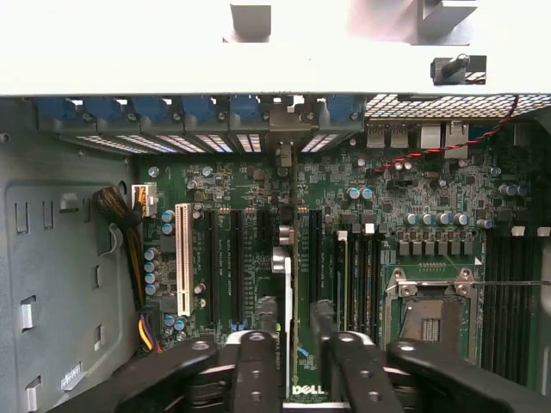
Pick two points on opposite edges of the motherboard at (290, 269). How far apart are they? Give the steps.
Physical span ≈ 31.0 cm
Edge pixels: (146, 284), (534, 246)
Apparent span = √((534 − 146)² + (284 − 246)²) = 390 px
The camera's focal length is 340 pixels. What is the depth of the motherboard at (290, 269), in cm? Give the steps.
Distance = focal length × physical span ÷ apparent span = 340 × 31.0 ÷ 390 = 27.0 cm
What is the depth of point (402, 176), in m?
0.27
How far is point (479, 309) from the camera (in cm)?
27.5
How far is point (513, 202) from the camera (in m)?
0.27
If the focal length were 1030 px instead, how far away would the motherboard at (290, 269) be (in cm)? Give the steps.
Distance = focal length × physical span ÷ apparent span = 1030 × 31.0 ÷ 390 = 81.9 cm
